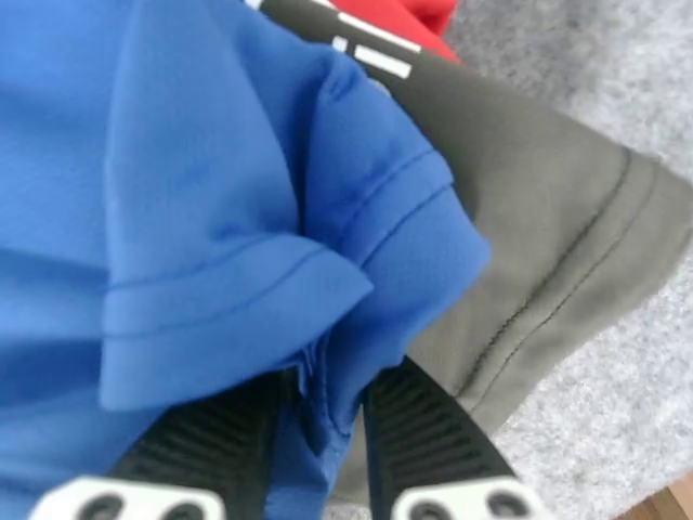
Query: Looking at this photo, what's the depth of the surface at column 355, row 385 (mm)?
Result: 107
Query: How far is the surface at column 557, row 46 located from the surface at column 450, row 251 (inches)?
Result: 3.7
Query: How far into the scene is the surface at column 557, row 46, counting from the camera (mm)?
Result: 149
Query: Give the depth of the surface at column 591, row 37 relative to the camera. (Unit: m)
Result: 0.147
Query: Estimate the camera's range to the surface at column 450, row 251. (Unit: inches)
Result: 3.7
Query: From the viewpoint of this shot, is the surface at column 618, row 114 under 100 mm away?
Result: No.
